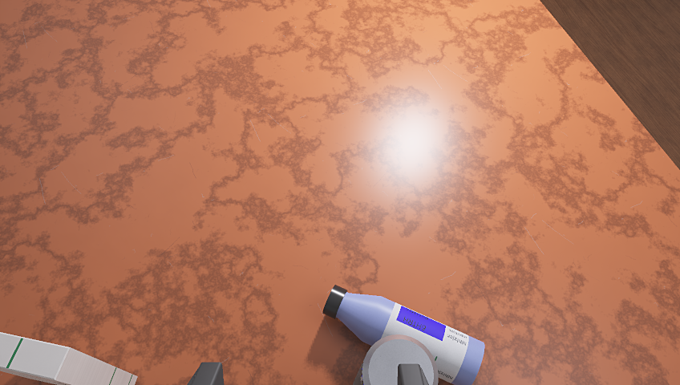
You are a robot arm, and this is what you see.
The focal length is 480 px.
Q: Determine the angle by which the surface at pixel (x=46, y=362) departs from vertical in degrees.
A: 90 degrees
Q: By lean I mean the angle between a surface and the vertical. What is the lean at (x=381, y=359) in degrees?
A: 90 degrees
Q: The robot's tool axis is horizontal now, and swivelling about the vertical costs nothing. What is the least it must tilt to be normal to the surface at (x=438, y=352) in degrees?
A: 68 degrees
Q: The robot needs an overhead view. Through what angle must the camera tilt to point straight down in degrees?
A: 29 degrees
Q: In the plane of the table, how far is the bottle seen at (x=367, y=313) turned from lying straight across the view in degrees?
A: 24 degrees
